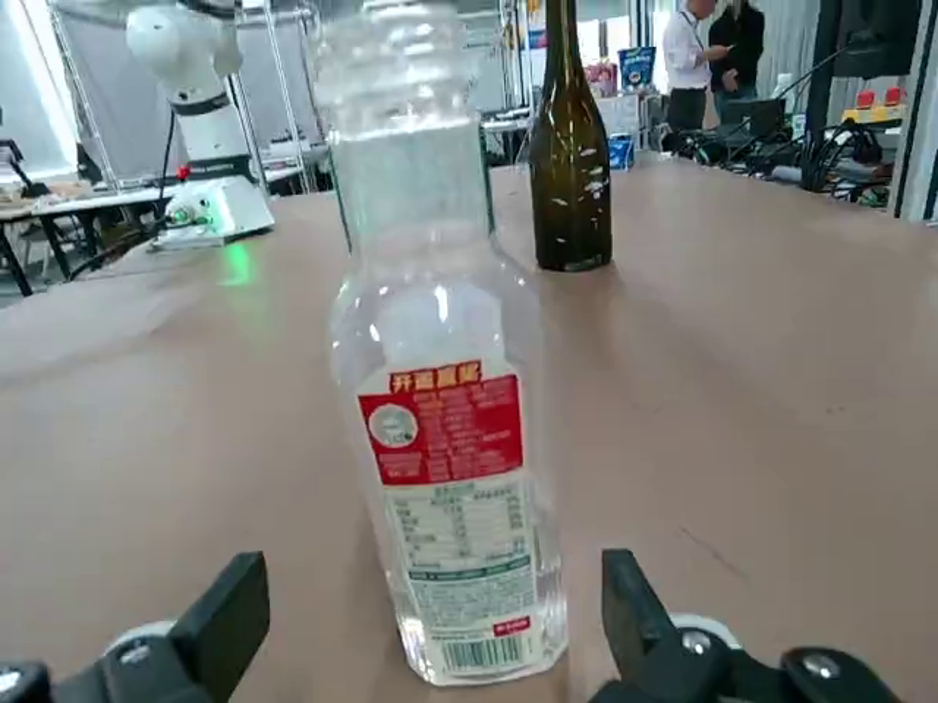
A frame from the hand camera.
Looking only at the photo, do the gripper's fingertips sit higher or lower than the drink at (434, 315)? In the photo, the gripper's fingertips appear lower than the drink at (434, 315).
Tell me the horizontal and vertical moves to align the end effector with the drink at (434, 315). In the wrist camera view, aligning the jaws with the drink at (434, 315) takes a move of 0.0 centimeters left and 6.5 centimeters up.
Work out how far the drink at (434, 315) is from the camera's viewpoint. The drink at (434, 315) sits 14.0 centimeters from the camera.
